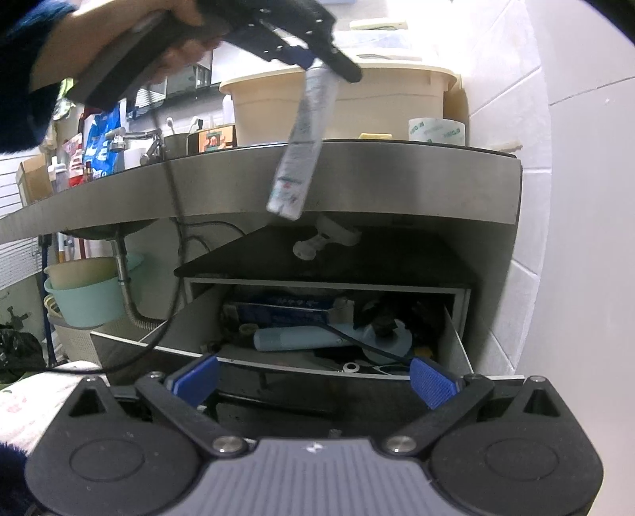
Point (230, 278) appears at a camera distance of 16.4 inches.
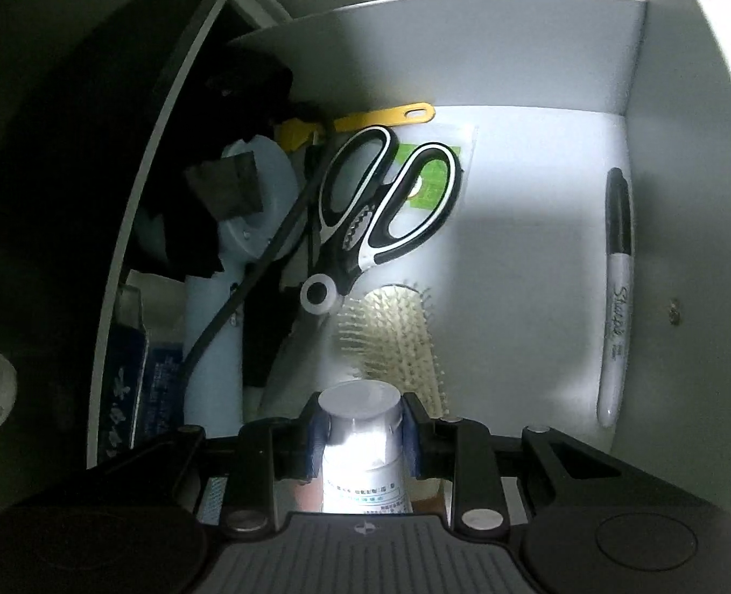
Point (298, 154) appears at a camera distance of 9.7 inches.
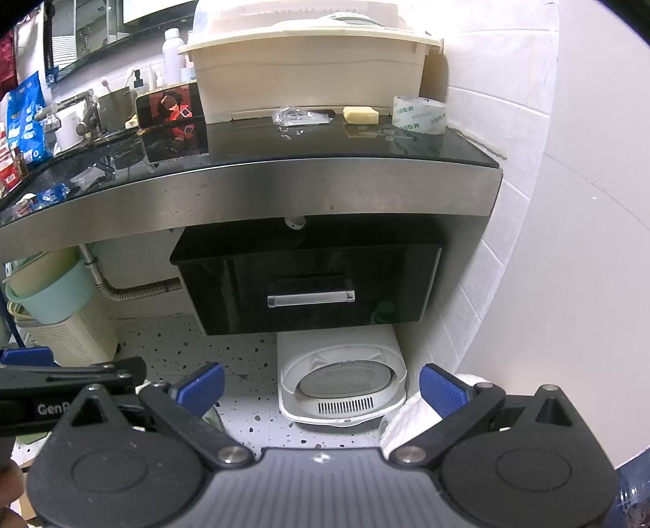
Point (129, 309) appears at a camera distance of 44.0 inches.
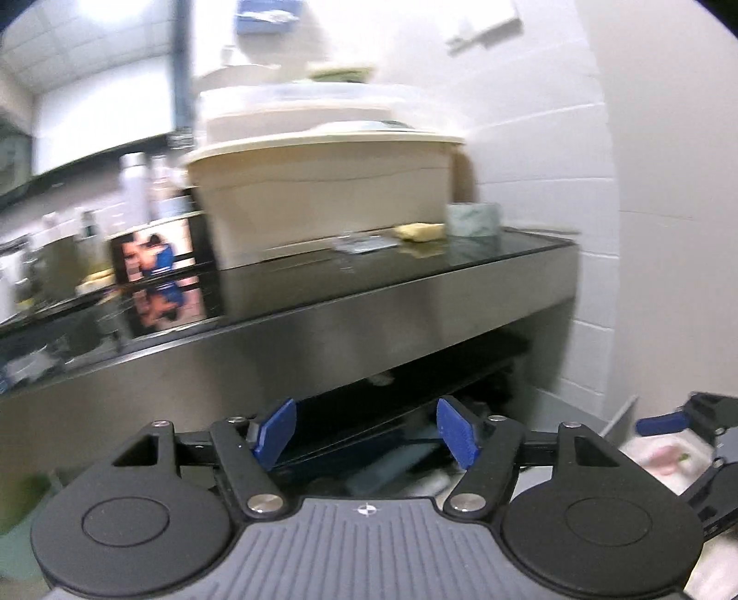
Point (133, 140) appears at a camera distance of 20.0 inches.
